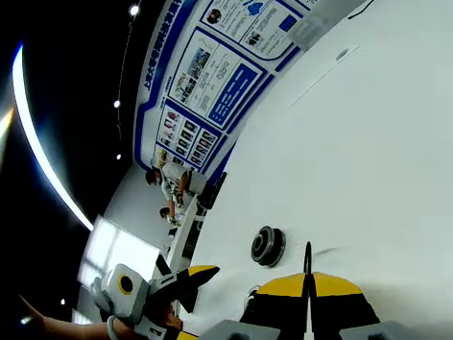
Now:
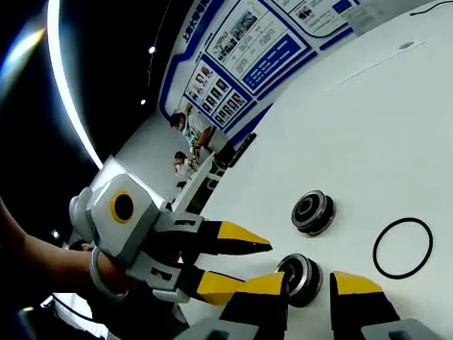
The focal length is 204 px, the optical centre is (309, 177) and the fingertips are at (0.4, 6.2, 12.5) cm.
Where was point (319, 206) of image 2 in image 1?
[268, 241]
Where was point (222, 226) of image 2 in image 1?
[189, 270]
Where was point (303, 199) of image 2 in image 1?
[257, 236]
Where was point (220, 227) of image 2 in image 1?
[188, 271]
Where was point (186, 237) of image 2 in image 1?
[172, 288]
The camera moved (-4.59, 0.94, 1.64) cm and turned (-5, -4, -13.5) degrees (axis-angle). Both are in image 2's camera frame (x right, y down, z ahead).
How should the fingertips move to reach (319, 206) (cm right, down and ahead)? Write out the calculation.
Same point in image 1: (268, 241)
Lens distortion: small
Corrected for the turn = (268, 241) rotated by (5, 4, 13.5) degrees = (272, 212)
Disparity in x = 272 − 319 = -47 px
Pixels from centre = 272 − 309 = -37 px
Depth = (focal length × move right − pixels from centre × move ahead) / disparity = (204 × (-4.59) − (-37) × 1.64) / (-47) = (-936.36 − (-60.68)) / (-47) = -875.68 / (-47) = 18.6 cm
Right of the camera = (x − centre x) × depth / focal length = (319 − 309) × 18.6 / 204 = 0.9 cm
Down from the camera = (y − centre y) × depth / focal length = (206 − 177) × 18.6 / 204 = 2.6 cm
Offset = (right, down, depth) − fingertips = (0.9, 2.6, 18.6) − (0.4, 6.2, 12.5) = (0.5, -3.6, 6.1) cm
Between the fingers? no
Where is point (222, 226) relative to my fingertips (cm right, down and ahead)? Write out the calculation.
Same point in image 1: (189, 270)
Lens distortion: too large to triangulate
Estimated depth ≈ 16.4 cm
Right of the camera ≈ -7.6 cm
Down from the camera ≈ 4.3 cm
Offset = (right, down, depth) − fingertips = (-7.6, 4.3, 16.4) − (0.4, 6.2, 12.5) = (-8.0, -1.9, 3.9) cm
Between the fingers? no
